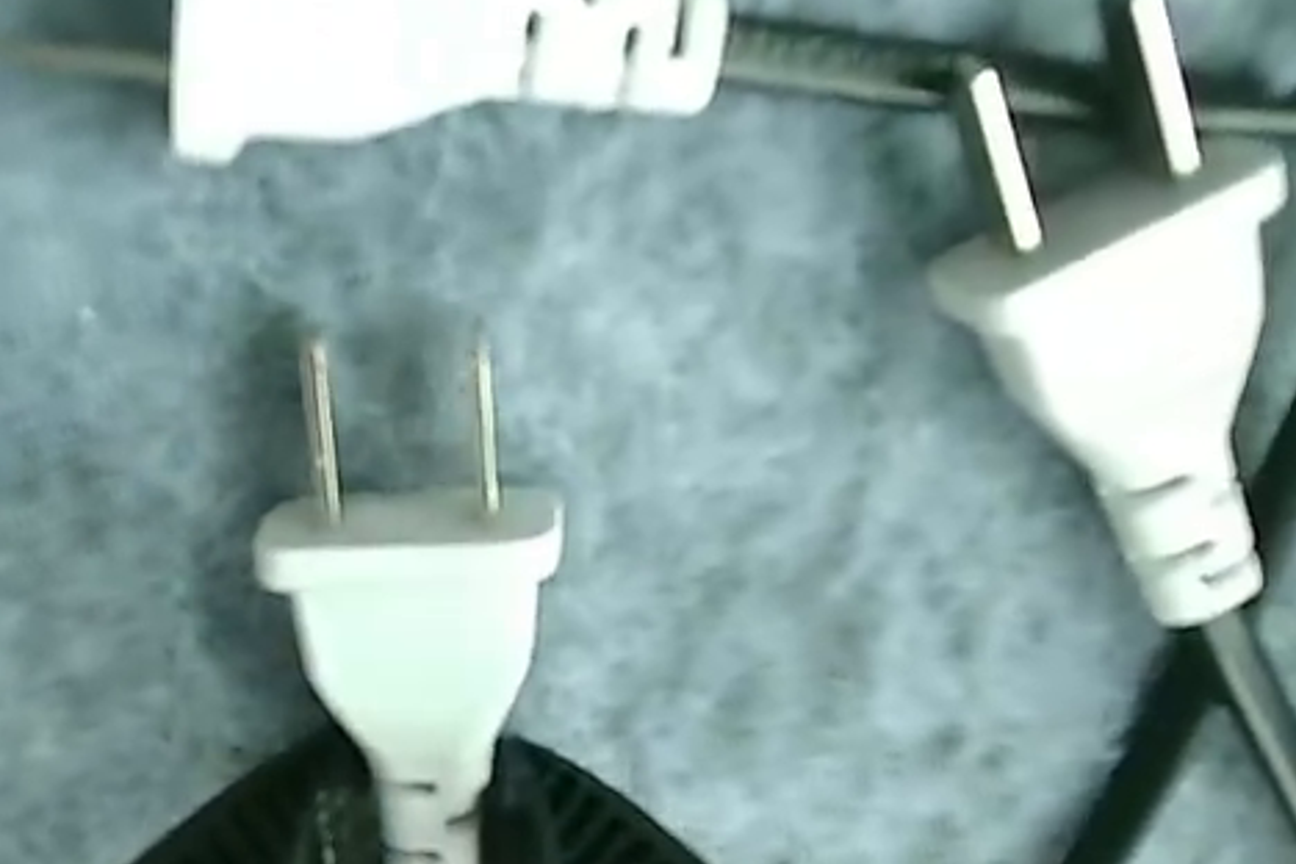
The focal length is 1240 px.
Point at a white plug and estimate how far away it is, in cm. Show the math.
Pixel: (350, 1)
Opposite edges: (175, 12), (729, 12)
Size in pixels = 729 - 175 = 554 px
True size ≈ 4.1 cm
Depth = focal length · true size / size in pixels = 1240 · 4.1 / 554 = 9.2 cm
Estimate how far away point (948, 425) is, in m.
0.113
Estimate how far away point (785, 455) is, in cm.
11.3
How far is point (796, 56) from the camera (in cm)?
9.9
